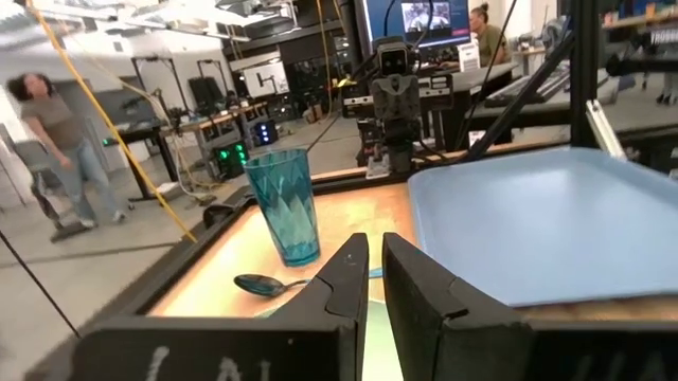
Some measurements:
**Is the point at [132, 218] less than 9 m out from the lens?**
yes

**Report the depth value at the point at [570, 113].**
0.69 m

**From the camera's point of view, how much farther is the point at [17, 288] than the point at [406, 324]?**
2.50 m

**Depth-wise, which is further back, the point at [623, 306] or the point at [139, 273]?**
the point at [139, 273]

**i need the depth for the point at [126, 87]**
3.72 m

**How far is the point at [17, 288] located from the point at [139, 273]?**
1.05 m

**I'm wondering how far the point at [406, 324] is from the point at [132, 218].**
4.24 m

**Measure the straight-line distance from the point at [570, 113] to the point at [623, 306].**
0.52 m

